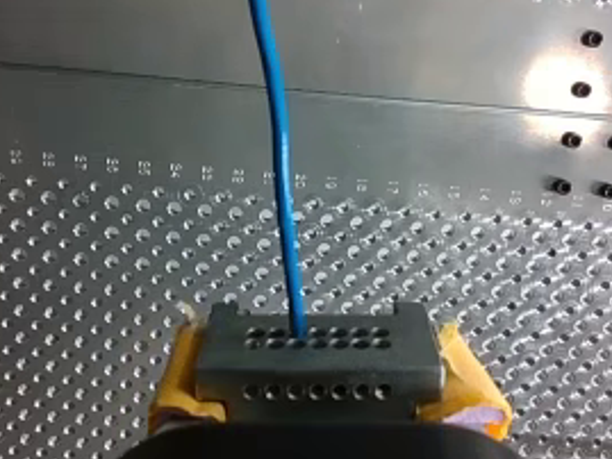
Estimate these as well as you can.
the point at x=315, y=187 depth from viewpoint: 0.443m.
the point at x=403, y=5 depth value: 0.413m.
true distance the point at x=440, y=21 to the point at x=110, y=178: 0.226m.
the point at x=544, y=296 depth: 0.464m.
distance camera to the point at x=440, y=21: 0.415m.
